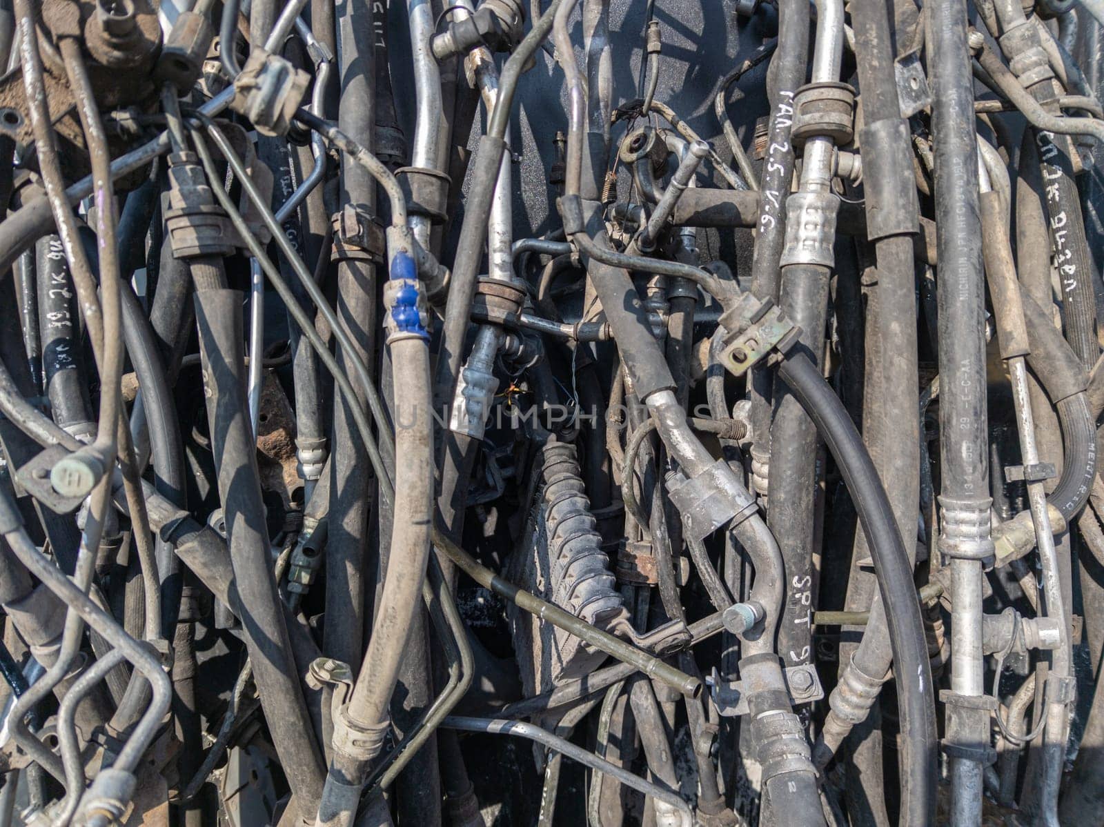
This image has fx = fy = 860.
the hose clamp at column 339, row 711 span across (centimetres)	2.3
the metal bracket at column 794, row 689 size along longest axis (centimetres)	5.2
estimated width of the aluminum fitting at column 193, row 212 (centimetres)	2.5
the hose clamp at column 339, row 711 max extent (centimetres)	5.0
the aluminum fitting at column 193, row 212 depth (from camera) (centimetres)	39.4
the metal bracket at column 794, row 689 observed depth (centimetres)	41.9
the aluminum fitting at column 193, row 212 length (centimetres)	4.9
